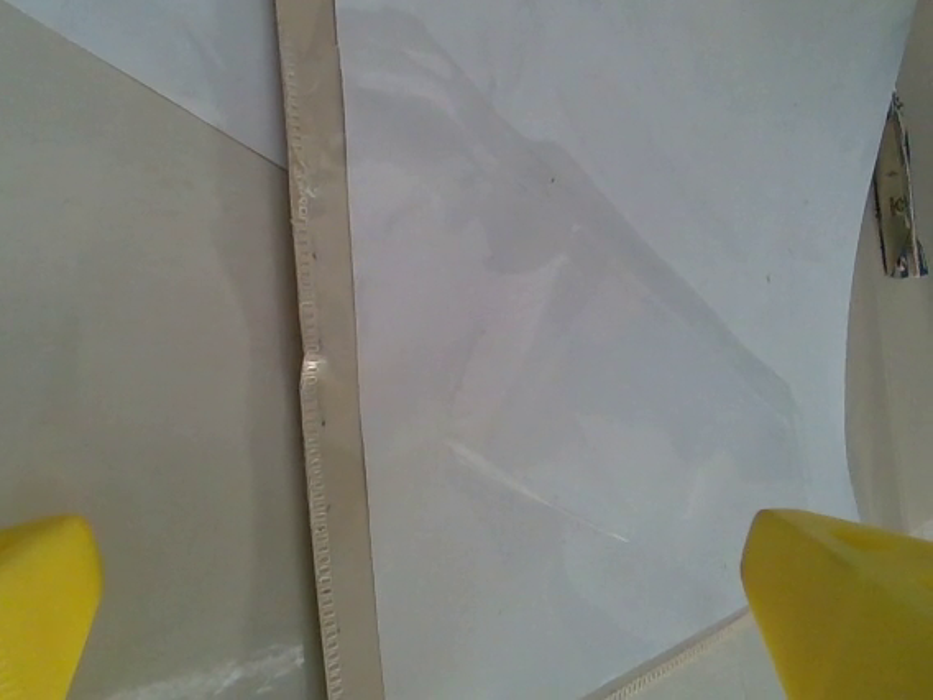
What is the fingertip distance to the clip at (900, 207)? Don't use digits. Twelve inches
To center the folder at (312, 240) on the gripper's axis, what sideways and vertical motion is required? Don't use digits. Left: one inch, up: one inch
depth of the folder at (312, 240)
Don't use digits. Five inches
